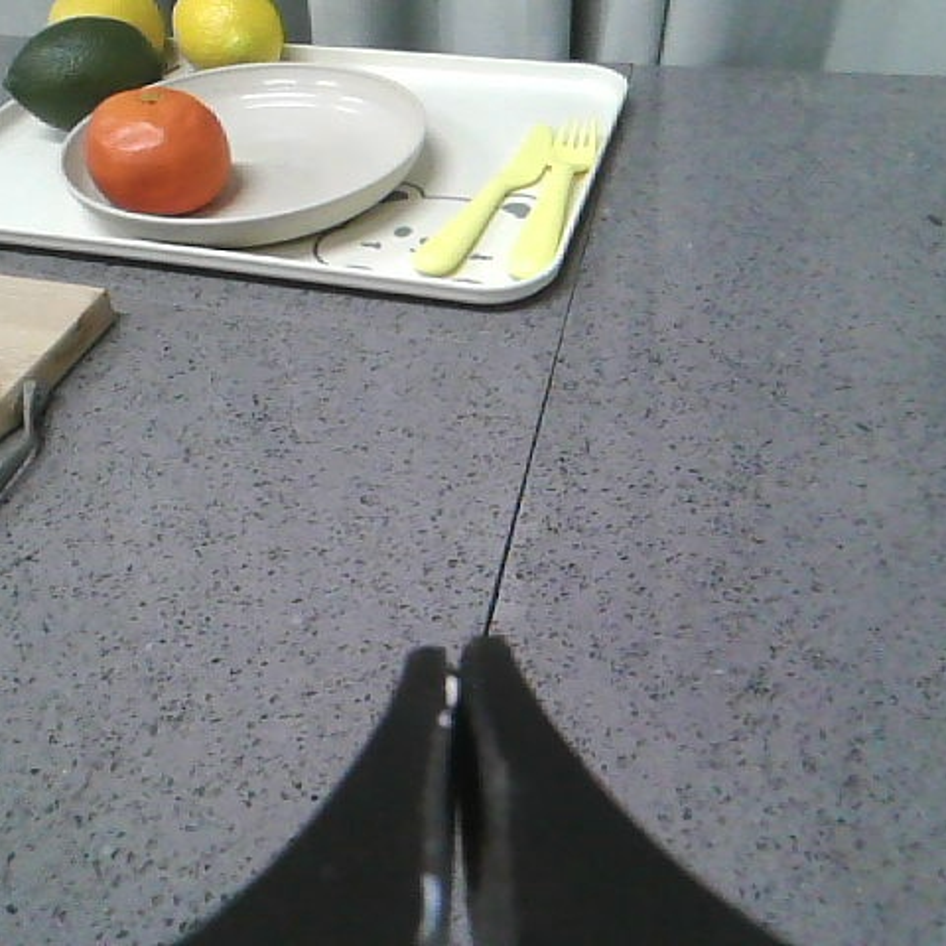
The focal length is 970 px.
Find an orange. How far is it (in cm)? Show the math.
Position in the image: (156, 146)
Opposite edges: (85, 150), (229, 150)
Span in the image = 229 − 85 = 144 px
Actual span ≈ 6.9 cm
Distance = focal length × actual span / span in the image = 970 × 6.9 / 144 = 46.5 cm
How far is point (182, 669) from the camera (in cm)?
30.8
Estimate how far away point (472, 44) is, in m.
0.692
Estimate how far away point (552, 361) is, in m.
0.418
